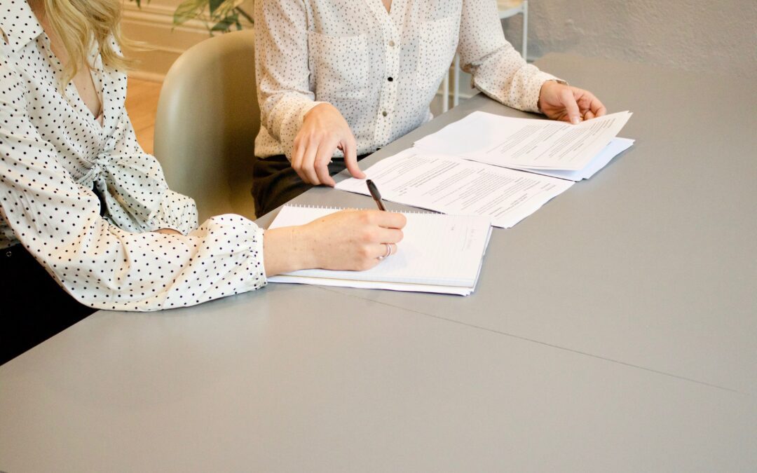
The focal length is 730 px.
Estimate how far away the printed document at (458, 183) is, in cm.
118.1
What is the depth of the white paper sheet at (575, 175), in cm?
125.3
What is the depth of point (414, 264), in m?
0.95
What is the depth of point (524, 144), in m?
1.34
